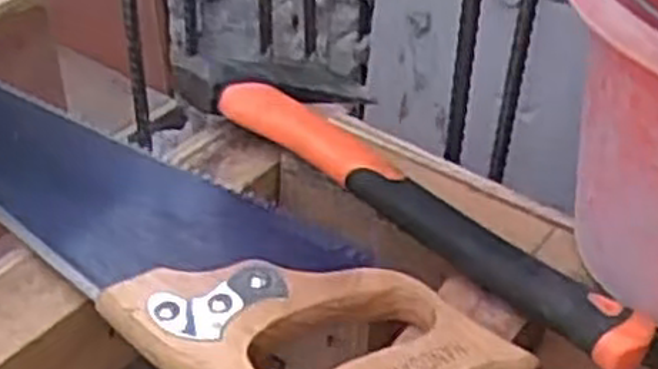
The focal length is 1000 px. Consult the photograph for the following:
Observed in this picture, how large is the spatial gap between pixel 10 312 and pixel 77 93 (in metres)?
0.54

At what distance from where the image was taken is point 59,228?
1.808ft

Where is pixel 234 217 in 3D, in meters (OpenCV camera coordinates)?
(-0.053, 0.019, 0.563)

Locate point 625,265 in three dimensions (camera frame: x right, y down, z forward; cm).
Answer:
(15.3, 4.2, 50.7)

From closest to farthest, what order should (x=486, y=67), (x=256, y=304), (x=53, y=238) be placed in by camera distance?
1. (x=256, y=304)
2. (x=53, y=238)
3. (x=486, y=67)

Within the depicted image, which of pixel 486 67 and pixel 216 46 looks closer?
pixel 486 67

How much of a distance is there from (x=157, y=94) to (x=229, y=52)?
0.349 ft

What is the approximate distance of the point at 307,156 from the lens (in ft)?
2.01

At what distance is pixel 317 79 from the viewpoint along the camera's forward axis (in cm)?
69.5

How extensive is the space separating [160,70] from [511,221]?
0.48 m

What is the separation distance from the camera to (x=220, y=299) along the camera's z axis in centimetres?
49.0

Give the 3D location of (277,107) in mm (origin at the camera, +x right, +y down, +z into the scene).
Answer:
(-32, -48, 626)

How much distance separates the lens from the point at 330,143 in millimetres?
595

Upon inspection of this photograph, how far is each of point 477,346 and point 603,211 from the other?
0.10m

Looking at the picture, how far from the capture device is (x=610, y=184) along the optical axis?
0.49m

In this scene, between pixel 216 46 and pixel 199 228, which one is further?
pixel 216 46

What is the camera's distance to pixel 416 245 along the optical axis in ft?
1.81

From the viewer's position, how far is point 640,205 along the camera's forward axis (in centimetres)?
48.0

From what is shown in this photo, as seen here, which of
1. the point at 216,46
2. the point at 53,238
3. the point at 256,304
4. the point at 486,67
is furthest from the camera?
the point at 216,46

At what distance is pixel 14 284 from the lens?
532 millimetres

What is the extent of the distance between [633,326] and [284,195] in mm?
240

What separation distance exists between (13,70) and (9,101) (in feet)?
0.33
